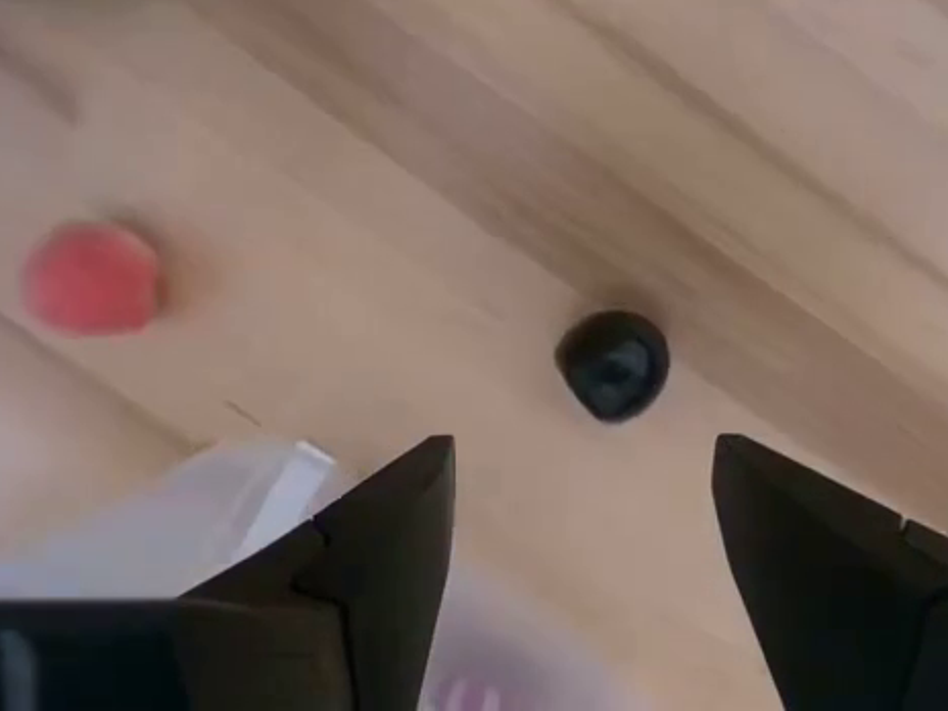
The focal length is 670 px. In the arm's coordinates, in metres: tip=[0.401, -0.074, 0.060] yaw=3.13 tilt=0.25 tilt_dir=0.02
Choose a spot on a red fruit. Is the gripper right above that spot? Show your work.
Red fruit: at (90, 280)
Where the gripper would land: (632, 359)
Gap right in the image ~ -0.135 m
Gap up in the image ~ 0.013 m
Image right, in the arm's axes = (cos(yaw), sin(yaw)) = (cos(3.13), sin(3.13)) = (-1.000, 0.012)
Image up, in the arm's axes = (-sin(yaw), cos(yaw)) = (-0.012, -1.000)
Move = gap right * image right + gap up * image up = -0.135 * (-1.000, 0.012) + 0.013 * (-0.012, -1.000) = (0.135, -0.015) m
New position = tip + move = (0.401, -0.074) + (0.135, -0.015) = (0.536, -0.089) m
Distance to move = sqrt(0.135**2 + (-0.015)**2) = 0.136 m
Lined up (within 0.02 m)? 0.136 >= 0.02, so no
